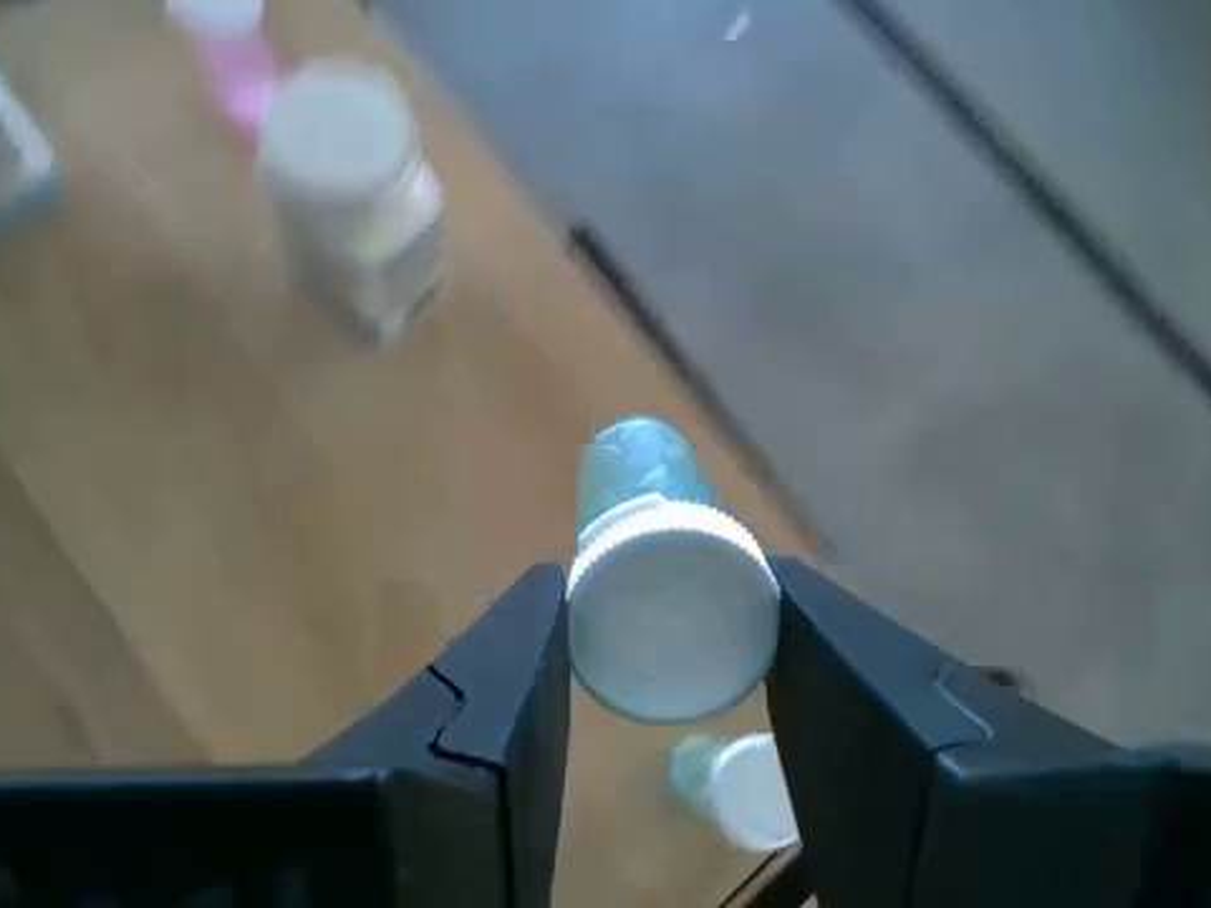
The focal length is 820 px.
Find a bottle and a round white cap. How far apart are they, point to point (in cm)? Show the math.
Bottle: at (349, 177), depth: about 21.2 cm
Round white cap: at (336, 129), depth: about 21.4 cm
Difference across the image: about 1.4 cm
Depth difference = 21.4 - 21.2 = 0.2 cm
Total distance = sqrt(difference across the image^2 + depth difference^2) = sqrt(1.4^2 + 0.2^2) = 1.4 cm
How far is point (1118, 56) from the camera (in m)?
1.787
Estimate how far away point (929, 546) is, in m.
1.391
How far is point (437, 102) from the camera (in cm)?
31.8
